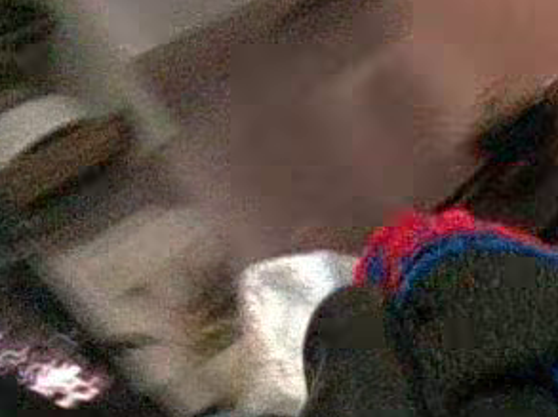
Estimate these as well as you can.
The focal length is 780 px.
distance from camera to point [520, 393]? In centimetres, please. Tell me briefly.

6.0 centimeters.

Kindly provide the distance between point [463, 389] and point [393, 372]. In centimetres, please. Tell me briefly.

The distance is about 0.6 centimeters.

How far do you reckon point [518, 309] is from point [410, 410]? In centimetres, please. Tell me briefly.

Best guess: 1.5 centimeters.

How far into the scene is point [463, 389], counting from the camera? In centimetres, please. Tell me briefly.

Its depth is about 6.1 centimeters.

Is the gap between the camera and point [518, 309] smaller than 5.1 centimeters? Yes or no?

No

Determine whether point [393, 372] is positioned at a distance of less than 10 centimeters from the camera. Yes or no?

Yes

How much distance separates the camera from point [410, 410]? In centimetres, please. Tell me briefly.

Roughly 5.8 centimeters.

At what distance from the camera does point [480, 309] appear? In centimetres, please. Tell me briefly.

Close to 6.7 centimeters.

